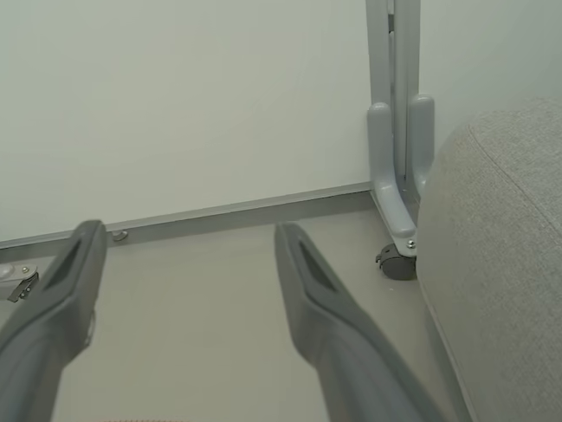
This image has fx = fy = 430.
Prompt: Let me know whether the spot at pixel (107, 68) is farther from the camera than 1.8 m.
1) Yes
2) No
Response: 2

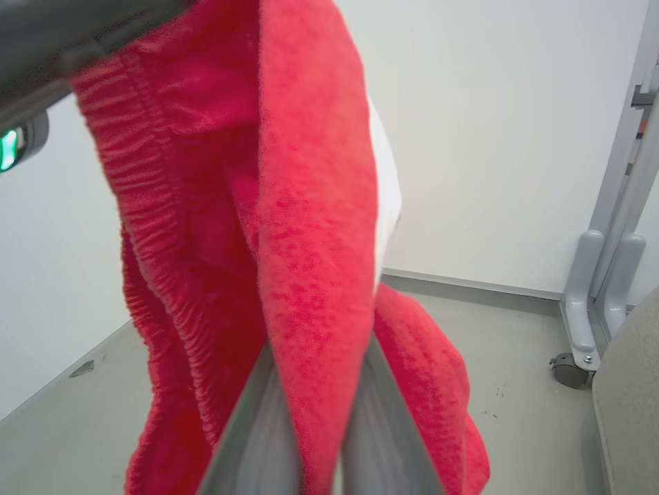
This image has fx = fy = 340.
Prompt: Let me know whether the spot at pixel (34, 413) is farther from the camera than 0.3 m.
1) No
2) Yes
Response: 2

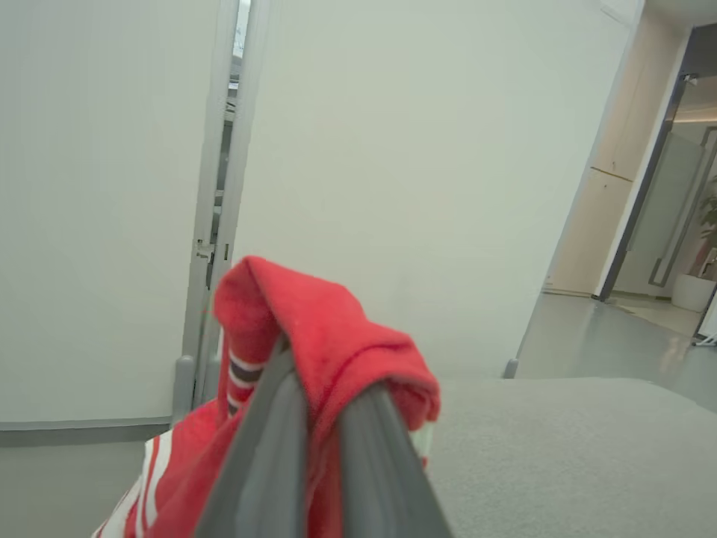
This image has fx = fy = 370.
Prompt: Let me know whether the spot at pixel (399, 272) is farther from the camera than 2 m.
1) Yes
2) No
Response: 2

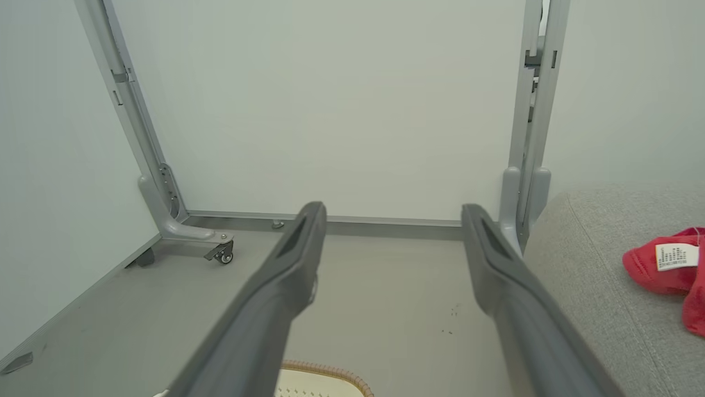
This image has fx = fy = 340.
Prompt: Let me know whether the spot at pixel (426, 51) is farther from the camera than 1.2 m.
1) No
2) Yes
Response: 1

